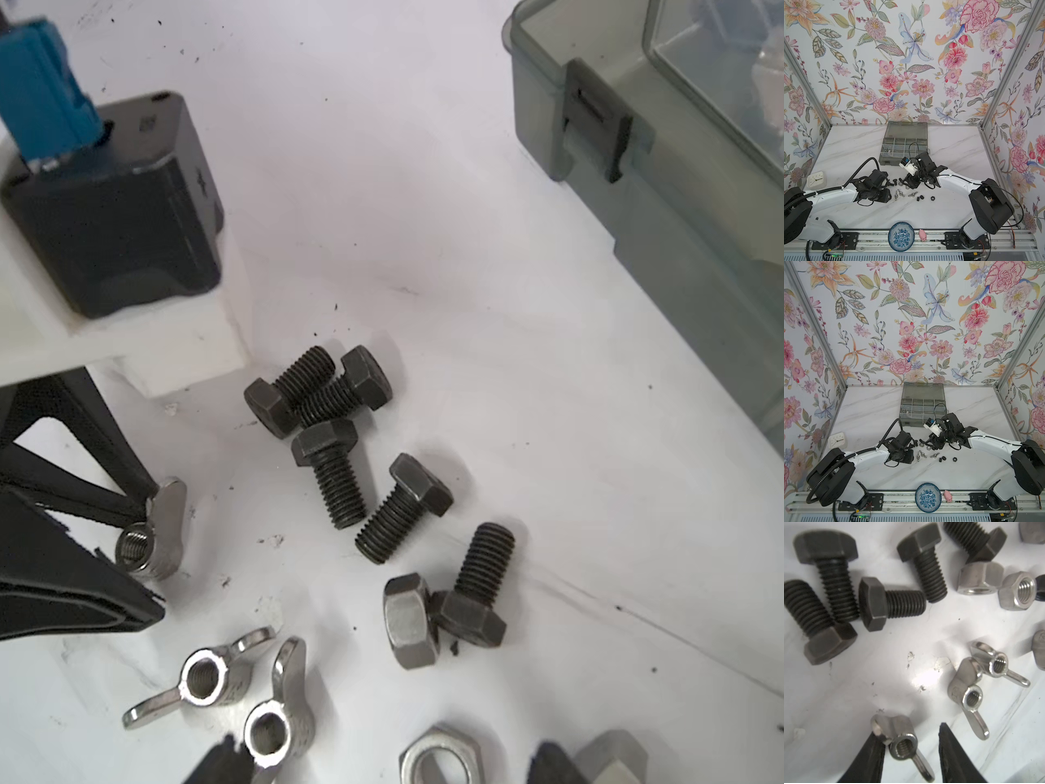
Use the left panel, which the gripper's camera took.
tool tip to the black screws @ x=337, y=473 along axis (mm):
107
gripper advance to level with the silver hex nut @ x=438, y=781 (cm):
5
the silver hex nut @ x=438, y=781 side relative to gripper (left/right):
right
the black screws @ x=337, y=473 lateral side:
left
